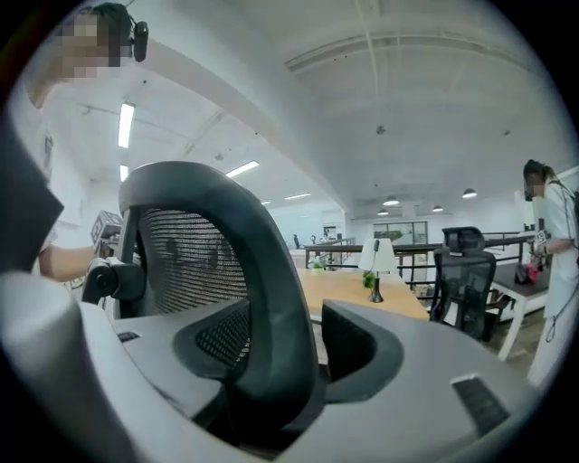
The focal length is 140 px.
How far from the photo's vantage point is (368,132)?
248.6 cm

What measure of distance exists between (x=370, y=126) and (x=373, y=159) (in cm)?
145.9

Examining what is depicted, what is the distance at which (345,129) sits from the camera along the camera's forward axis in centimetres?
248.0

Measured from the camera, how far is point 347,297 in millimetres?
807

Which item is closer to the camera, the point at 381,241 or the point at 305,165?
the point at 381,241

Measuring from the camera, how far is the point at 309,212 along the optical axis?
609.7cm

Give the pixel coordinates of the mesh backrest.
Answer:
(245, 272)

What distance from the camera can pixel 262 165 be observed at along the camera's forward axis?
425.6 cm

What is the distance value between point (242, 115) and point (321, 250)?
1.646 metres

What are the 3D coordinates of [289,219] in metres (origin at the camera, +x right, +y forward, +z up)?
(0.044, 6.313, 0.519)

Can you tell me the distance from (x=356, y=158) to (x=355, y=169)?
662mm

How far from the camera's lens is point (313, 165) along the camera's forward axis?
6.129ft

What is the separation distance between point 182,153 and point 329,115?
370.1cm

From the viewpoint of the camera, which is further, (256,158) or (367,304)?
(256,158)

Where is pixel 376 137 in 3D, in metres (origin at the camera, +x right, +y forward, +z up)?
(2.117, 2.576, 2.257)

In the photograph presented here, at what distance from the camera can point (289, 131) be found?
1272mm

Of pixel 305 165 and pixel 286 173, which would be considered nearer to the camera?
pixel 305 165

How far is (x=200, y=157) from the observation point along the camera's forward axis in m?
3.309
